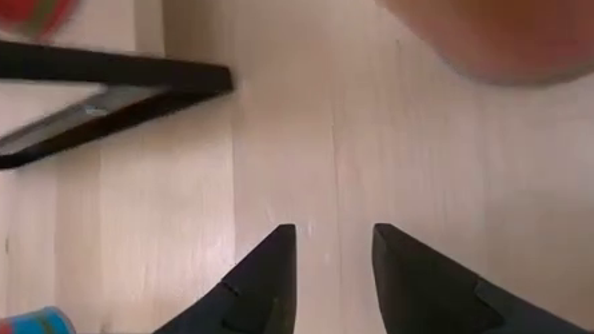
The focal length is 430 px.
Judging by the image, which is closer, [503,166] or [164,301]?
[503,166]

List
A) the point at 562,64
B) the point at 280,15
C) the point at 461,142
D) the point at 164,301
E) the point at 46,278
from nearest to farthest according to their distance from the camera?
the point at 562,64, the point at 461,142, the point at 280,15, the point at 164,301, the point at 46,278

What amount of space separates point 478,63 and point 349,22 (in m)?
0.051

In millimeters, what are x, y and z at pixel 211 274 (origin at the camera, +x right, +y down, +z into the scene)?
(-34, 43, 173)

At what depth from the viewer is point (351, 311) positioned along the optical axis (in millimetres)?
136

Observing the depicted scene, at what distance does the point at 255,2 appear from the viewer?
16.8 centimetres

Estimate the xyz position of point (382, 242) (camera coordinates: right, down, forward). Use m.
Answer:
(0.020, 0.017, 0.099)

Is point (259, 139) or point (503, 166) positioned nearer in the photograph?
point (503, 166)

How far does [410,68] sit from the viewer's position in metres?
0.130

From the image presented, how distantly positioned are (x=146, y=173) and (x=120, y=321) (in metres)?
0.073

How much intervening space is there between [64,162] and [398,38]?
20.3cm

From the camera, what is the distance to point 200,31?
0.185m

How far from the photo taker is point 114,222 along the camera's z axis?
215 millimetres

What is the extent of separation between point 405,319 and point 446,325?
1.9 centimetres

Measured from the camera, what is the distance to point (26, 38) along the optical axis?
16.8cm

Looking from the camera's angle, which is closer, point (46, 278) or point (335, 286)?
point (335, 286)

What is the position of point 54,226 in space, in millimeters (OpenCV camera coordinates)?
(-142, 35, 251)

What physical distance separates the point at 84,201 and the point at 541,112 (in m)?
0.218

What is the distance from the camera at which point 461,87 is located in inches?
4.75

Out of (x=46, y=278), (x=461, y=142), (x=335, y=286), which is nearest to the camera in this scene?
(x=461, y=142)

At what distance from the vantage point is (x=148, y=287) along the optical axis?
19.6cm

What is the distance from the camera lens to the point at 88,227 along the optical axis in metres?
0.228

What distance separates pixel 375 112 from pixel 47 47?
9.4 cm
